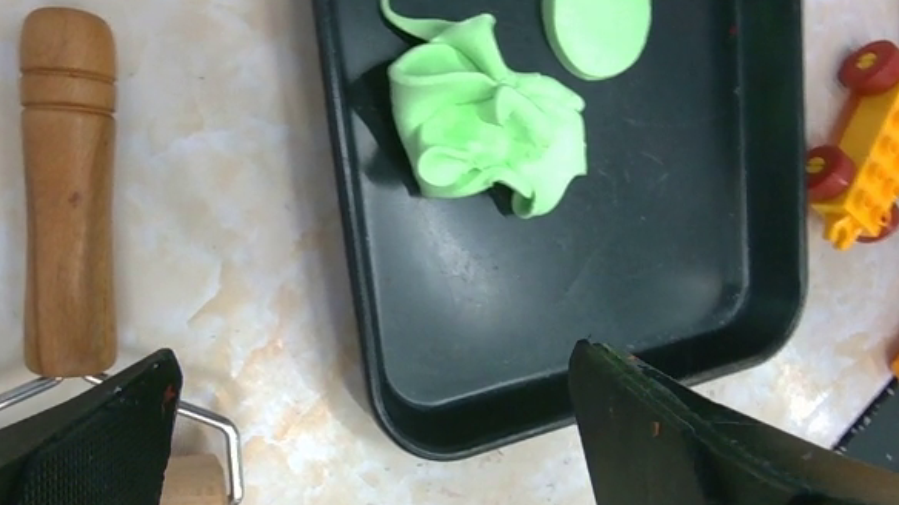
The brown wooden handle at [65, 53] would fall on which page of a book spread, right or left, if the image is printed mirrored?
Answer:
right
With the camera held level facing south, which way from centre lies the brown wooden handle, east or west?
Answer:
east
